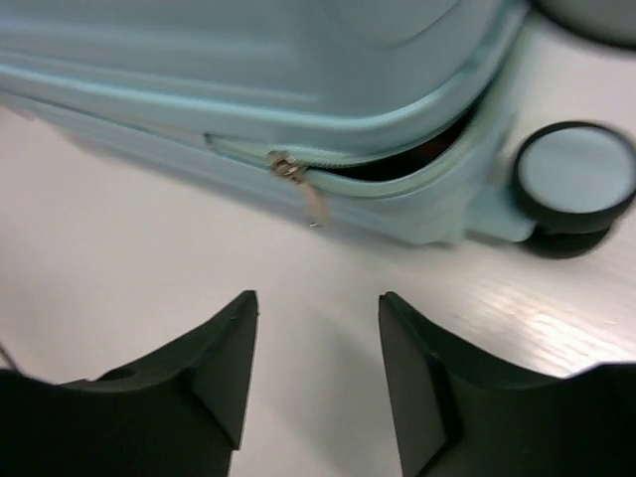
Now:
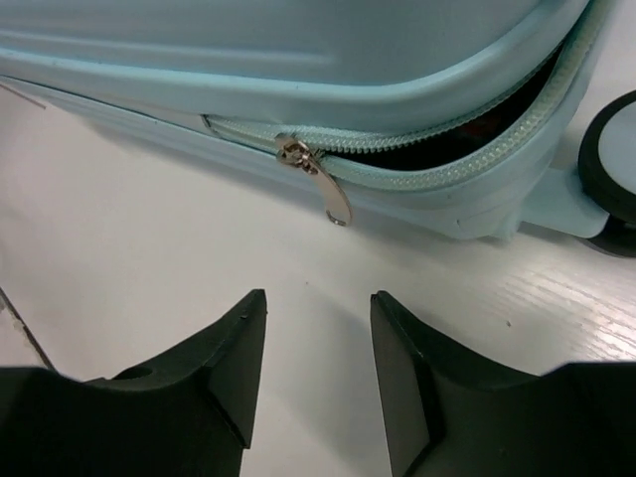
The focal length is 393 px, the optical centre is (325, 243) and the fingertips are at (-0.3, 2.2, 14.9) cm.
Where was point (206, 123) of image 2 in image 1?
[205, 141]
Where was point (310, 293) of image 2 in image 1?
[290, 300]
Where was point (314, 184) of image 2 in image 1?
[298, 193]
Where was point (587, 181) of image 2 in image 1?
[516, 196]
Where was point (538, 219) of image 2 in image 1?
[477, 226]
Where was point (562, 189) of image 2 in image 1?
[495, 202]
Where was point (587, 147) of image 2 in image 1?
[515, 169]
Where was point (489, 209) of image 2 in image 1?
[439, 213]
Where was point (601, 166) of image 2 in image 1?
[526, 184]
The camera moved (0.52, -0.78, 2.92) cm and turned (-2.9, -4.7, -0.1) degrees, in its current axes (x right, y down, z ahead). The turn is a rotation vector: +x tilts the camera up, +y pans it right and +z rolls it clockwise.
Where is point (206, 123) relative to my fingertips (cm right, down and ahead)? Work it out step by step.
Same point in image 1: (205, 141)
Lens distortion: small
Corrected for the turn = (205, 141) rotated by (2.9, 4.7, 0.1) degrees = (238, 122)
Disparity in x = 238 - 206 = 32 px
Pixels from centre = 238 - 325 = -87 px
Depth = (focal length × move right - pixels from centre × move ahead) / disparity = (393 × 0.52 - (-87) × 2.92) / 32 = (204.36 - (-254.04)) / 32 = 458.4 / 32 = 14.3 cm
Right of the camera = (x - centre x) × depth / focal length = (206 - 325) × 14.3 / 393 = -4.3 cm
Down from the camera = (y - centre y) × depth / focal length = (123 - 243) × 14.3 / 393 = -4.4 cm
Offset = (right, down, depth) - fingertips = (-4.3, -4.4, 14.3) - (-0.3, 2.2, 14.9) = (-4.0, -6.6, -0.6) cm
Between the fingers? no
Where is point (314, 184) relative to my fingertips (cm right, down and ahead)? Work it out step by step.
Same point in image 1: (298, 193)
Lens distortion: small
Corrected for the turn = (298, 193) rotated by (2.9, 4.7, 0.1) degrees = (330, 173)
Disparity in x = 330 - 314 = 16 px
Pixels from centre = 330 - 325 = 5 px
Depth = (focal length × move right - pixels from centre × move ahead) / disparity = (393 × 0.52 - 5 × 2.92) / 16 = (204.36 - 14.6) / 16 = 189.76 / 16 = 11.9 cm
Right of the camera = (x - centre x) × depth / focal length = (314 - 325) × 11.9 / 393 = -0.3 cm
Down from the camera = (y - centre y) × depth / focal length = (184 - 243) × 11.9 / 393 = -1.8 cm
Offset = (right, down, depth) - fingertips = (-0.3, -1.8, 11.9) - (-0.3, 2.2, 14.9) = (0.0, -4.0, -3.0) cm
Between the fingers? no
